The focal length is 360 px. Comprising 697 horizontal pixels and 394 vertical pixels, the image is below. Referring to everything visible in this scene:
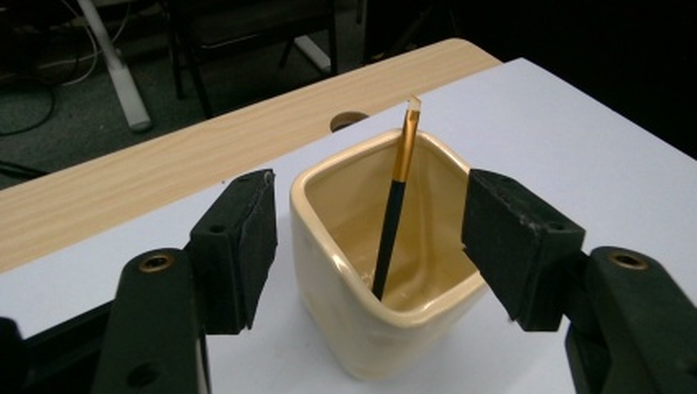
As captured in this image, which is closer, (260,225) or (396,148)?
(260,225)

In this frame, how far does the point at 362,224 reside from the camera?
21.3 centimetres

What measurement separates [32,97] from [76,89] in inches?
5.46

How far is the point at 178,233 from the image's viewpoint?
257 millimetres

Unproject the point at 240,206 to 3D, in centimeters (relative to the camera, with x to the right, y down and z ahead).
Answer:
(-2.5, 0.2, 8.5)

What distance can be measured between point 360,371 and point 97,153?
1.25 m

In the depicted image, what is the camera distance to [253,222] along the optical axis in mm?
85

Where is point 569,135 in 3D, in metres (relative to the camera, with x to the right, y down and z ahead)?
(0.224, -0.061, 0.356)

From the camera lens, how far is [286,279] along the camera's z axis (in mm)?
242

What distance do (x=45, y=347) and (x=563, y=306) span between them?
0.332ft

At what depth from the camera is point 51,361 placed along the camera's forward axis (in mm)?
62

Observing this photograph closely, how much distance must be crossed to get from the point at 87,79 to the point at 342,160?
5.214ft

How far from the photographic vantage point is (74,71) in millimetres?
1360

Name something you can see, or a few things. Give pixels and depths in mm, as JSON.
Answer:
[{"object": "brush", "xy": [393, 222], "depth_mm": 183}]

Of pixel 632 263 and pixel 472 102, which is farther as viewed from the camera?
pixel 472 102

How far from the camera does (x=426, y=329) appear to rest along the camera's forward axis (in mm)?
127

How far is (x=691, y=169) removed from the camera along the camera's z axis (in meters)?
0.34

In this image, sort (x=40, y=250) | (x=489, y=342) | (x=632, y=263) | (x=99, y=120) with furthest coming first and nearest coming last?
(x=99, y=120)
(x=40, y=250)
(x=489, y=342)
(x=632, y=263)
